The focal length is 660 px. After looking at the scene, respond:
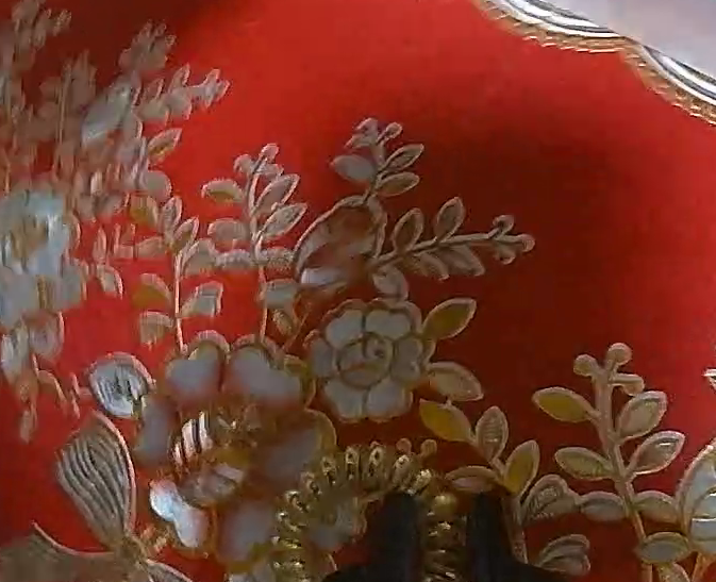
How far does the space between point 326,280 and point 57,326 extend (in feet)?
0.27

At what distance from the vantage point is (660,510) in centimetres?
11.6

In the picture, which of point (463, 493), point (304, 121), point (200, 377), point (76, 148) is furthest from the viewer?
point (76, 148)

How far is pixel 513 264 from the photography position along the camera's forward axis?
144 mm

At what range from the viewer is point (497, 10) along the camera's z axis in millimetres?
174

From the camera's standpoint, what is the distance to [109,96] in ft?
0.68

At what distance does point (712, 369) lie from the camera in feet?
0.40

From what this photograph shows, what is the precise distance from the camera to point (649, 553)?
0.371ft

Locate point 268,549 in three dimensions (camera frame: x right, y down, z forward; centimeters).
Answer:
(-2.0, 5.6, 13.5)

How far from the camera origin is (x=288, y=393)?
148mm

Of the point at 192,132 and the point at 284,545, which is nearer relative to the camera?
the point at 284,545

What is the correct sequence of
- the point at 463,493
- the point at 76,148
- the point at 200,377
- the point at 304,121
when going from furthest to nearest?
the point at 76,148
the point at 304,121
the point at 200,377
the point at 463,493

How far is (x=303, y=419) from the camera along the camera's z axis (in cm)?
14.4

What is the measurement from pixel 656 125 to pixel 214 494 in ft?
0.46

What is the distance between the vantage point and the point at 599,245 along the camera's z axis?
0.460 ft

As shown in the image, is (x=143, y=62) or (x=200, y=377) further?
(x=143, y=62)

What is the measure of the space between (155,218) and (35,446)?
0.07 metres

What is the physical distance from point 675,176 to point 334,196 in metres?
0.08

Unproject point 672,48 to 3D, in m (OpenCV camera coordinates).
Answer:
(0.080, -0.065, 0.148)

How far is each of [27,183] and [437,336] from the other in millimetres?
152

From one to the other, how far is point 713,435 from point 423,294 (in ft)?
0.23

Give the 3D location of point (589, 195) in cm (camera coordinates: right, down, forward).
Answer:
(5.3, -2.3, 14.5)
